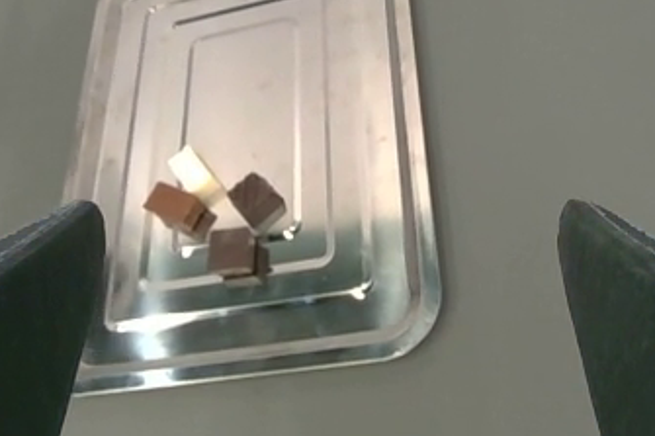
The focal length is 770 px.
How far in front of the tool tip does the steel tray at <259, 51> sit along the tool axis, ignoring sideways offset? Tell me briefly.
Approx. 13 inches.

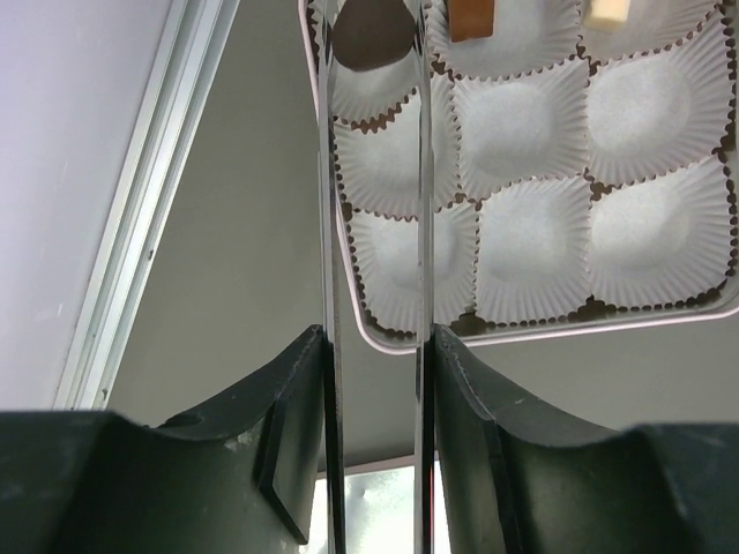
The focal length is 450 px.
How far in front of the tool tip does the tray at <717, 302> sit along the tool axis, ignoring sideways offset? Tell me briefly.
Approx. 2 inches.

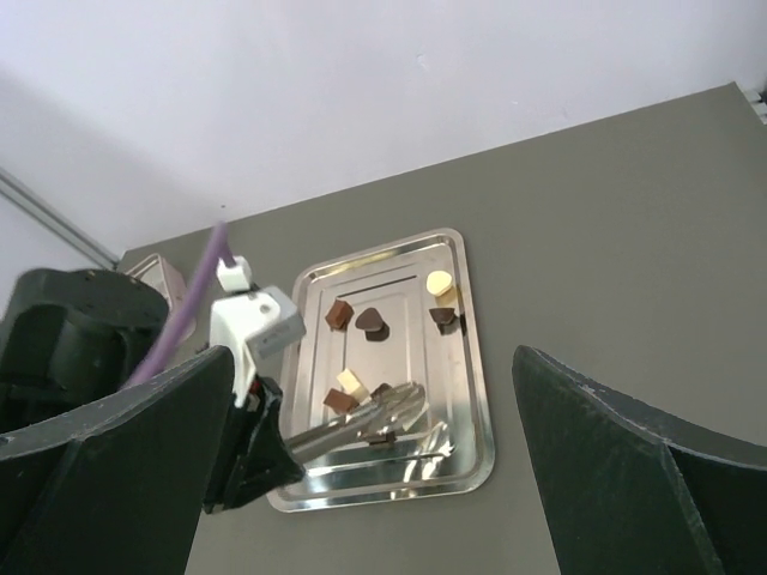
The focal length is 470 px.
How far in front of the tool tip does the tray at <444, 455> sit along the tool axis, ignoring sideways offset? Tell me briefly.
Approx. 4 inches.

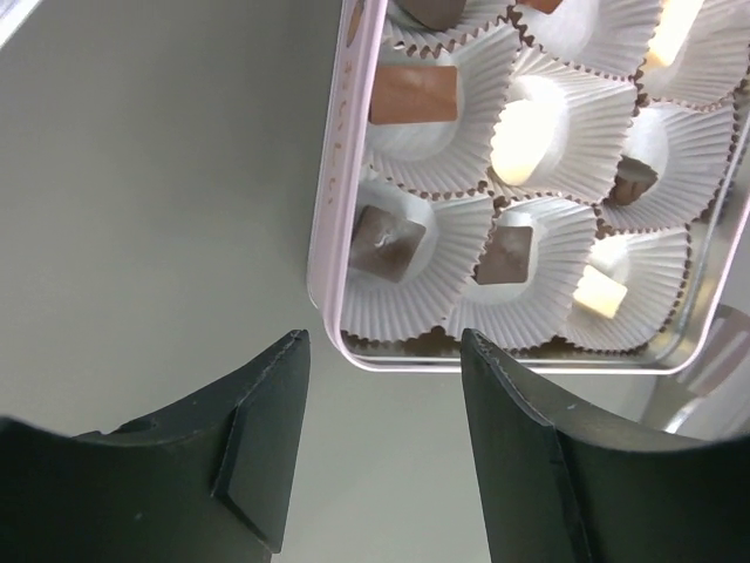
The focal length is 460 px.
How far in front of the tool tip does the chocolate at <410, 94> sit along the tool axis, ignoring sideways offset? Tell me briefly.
Approx. 3 inches.

